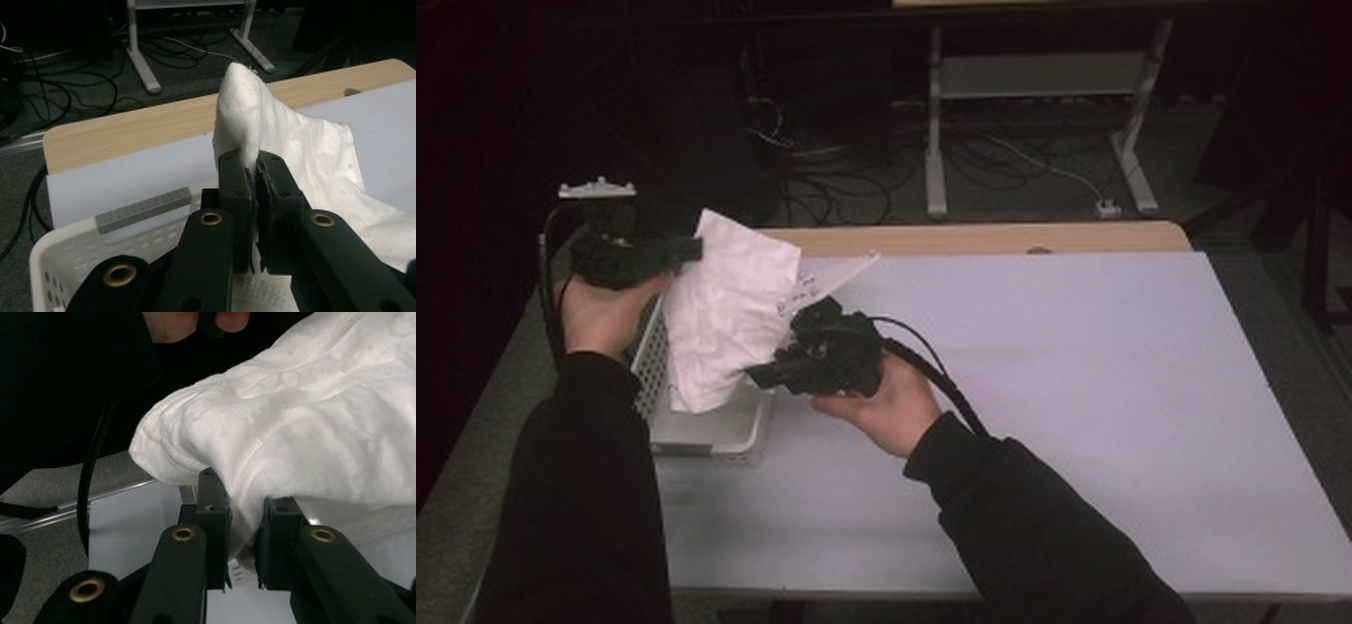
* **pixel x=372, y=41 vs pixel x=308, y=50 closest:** pixel x=372, y=41
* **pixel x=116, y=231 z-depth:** 24 centimeters
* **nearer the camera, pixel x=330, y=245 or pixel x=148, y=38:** pixel x=330, y=245
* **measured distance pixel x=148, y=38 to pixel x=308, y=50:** 97 centimeters
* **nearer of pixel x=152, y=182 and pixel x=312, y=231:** pixel x=312, y=231
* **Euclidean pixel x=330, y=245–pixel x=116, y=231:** 21 centimeters
